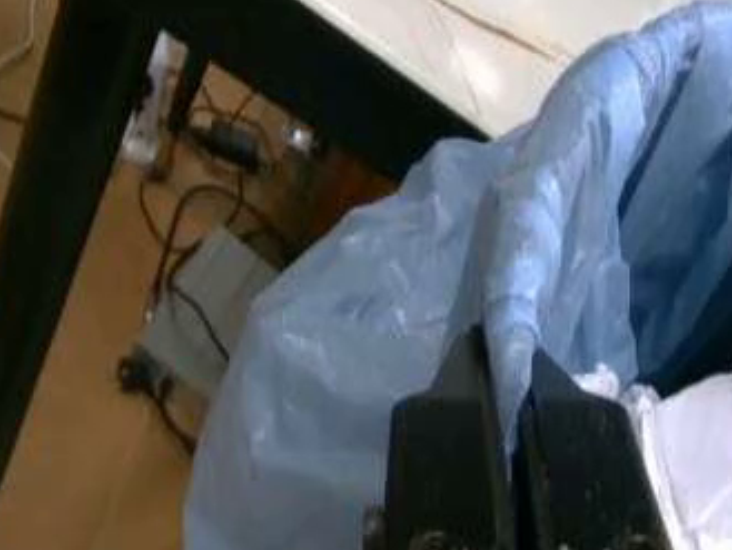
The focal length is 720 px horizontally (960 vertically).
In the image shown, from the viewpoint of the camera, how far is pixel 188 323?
3.559 ft

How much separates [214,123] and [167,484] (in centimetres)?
57.8

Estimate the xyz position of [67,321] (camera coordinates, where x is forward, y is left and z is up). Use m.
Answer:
(1.071, 0.420, -0.053)

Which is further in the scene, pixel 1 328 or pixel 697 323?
pixel 1 328

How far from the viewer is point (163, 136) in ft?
4.12

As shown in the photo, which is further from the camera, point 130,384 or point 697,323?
point 130,384

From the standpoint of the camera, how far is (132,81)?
1.228ft

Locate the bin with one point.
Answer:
[401,377]

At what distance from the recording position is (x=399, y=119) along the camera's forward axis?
287 mm

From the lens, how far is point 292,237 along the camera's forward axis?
4.373 feet

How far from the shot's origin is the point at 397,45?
0.28 metres

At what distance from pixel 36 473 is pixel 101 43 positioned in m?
0.70

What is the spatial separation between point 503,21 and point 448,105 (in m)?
0.07

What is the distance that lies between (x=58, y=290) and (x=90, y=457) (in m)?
0.58

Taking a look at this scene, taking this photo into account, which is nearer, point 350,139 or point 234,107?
point 350,139

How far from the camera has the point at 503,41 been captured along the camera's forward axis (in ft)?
1.06

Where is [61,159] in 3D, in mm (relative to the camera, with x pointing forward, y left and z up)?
(397, 156, 44)

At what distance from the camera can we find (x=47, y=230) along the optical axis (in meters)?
0.42
